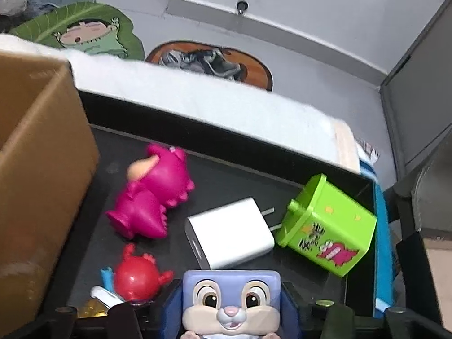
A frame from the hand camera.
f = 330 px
Question: How far does the camera sit from the white charger? A rough figure will do.
Answer: approx. 21 centimetres

Question: Before the grasp: does the white charger fit within a 9 centimetres grip aperture?
Answer: yes

Question: Check whether the width of the green toy located at (326, 224) is under 4 centimetres.
Answer: no

